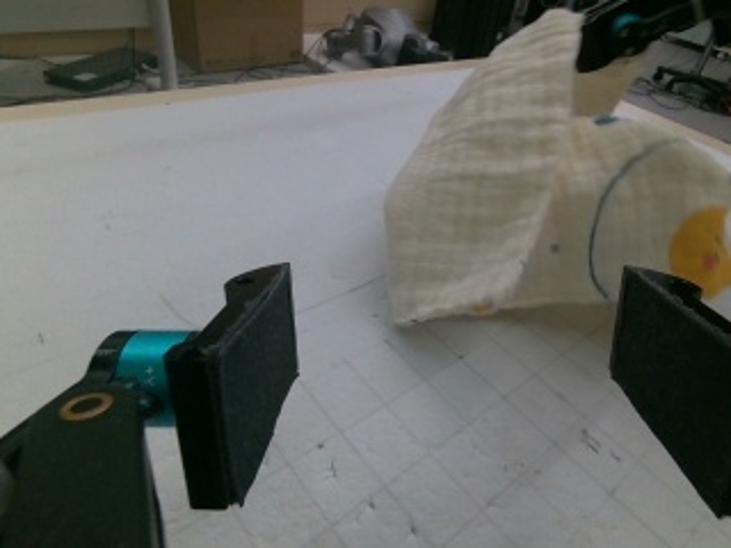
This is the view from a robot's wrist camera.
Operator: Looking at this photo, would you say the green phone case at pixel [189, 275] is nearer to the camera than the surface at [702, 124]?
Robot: I can't find the green phone case in this picture.
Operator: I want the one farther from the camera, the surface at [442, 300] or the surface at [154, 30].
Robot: the surface at [154, 30]
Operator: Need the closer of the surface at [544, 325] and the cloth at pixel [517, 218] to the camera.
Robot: The cloth at pixel [517, 218], it seems.
